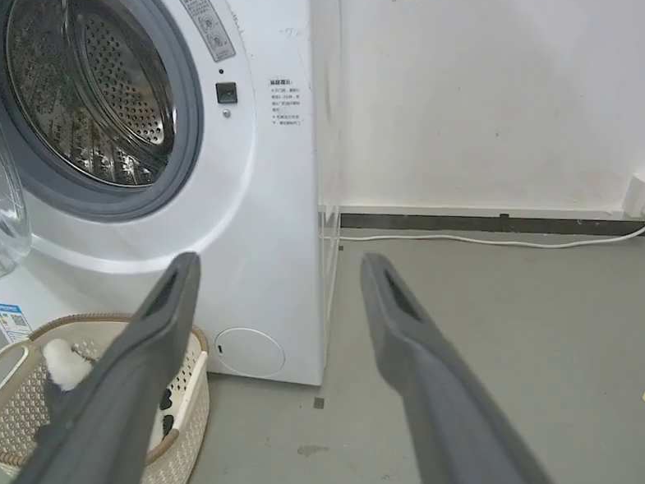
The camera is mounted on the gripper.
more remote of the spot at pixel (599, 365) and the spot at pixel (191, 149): The spot at pixel (599, 365).
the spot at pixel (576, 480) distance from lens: 56.1cm.
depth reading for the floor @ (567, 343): 76.3cm.
